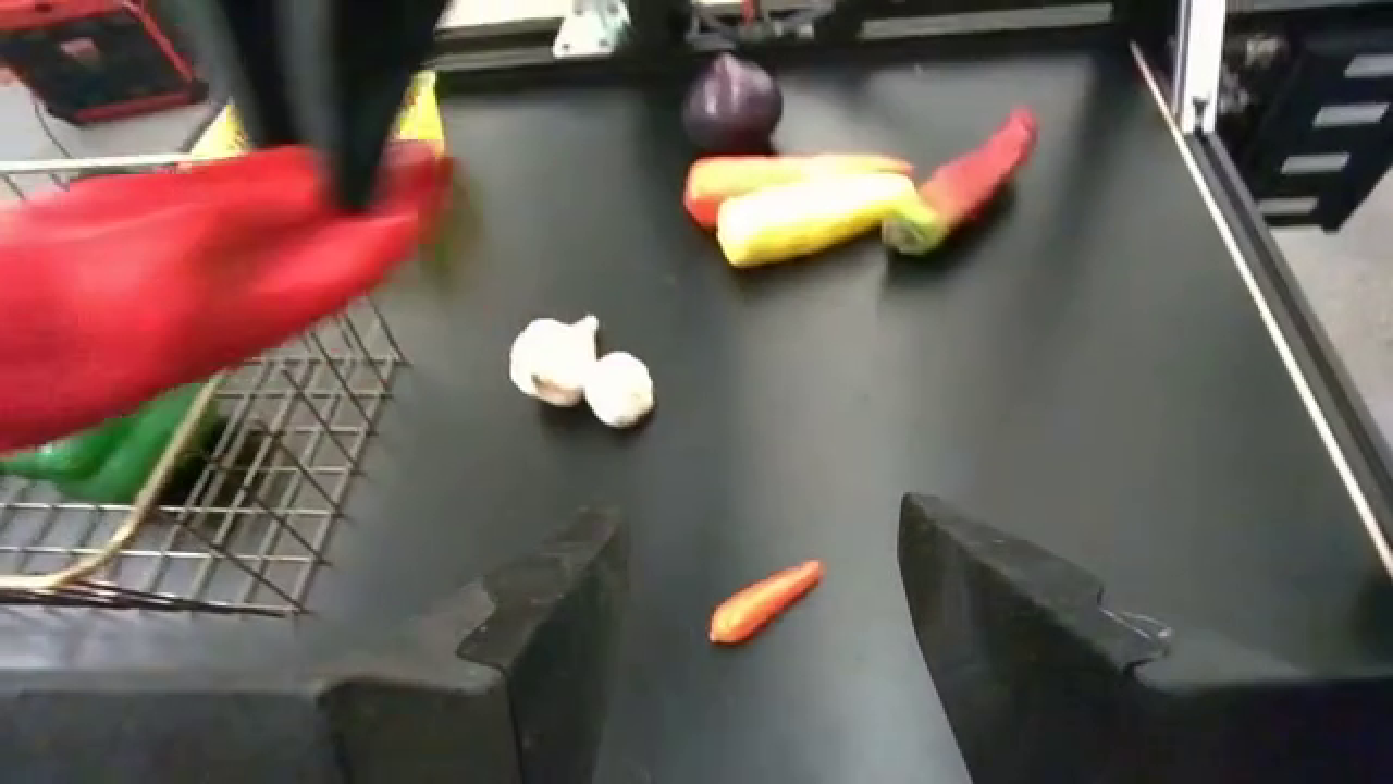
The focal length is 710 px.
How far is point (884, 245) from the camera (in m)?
0.42
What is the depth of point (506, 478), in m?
0.36
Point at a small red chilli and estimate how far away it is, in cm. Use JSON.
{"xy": [765, 602], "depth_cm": 29.9}
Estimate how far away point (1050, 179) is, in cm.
44.0
